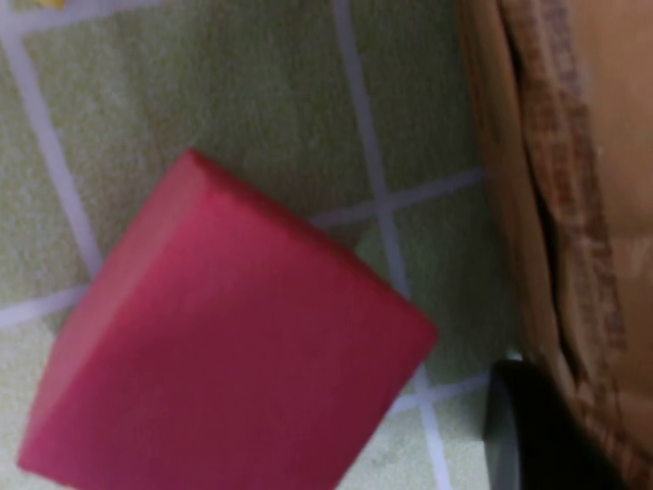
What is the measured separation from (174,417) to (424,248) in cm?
6.0

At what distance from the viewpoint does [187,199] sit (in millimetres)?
67

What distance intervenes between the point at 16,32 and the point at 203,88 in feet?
0.086

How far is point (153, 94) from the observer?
93 mm

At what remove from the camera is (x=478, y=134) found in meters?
0.105

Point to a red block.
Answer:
[225, 348]

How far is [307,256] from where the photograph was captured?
67 mm

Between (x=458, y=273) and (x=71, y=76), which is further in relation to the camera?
(x=458, y=273)

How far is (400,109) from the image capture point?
104mm

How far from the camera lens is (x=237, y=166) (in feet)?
0.323

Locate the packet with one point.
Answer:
(571, 184)

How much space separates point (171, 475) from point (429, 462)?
69 mm

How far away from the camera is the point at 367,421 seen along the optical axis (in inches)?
2.92

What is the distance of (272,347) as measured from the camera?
0.068 meters

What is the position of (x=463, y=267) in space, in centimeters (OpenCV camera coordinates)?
(2.6, 0.3, 11.5)

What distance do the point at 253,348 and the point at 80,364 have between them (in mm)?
18

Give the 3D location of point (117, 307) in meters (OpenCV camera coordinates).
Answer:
(-0.021, 0.006, 0.064)

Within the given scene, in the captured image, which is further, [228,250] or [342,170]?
[342,170]

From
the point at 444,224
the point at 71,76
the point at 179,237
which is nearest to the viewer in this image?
the point at 179,237
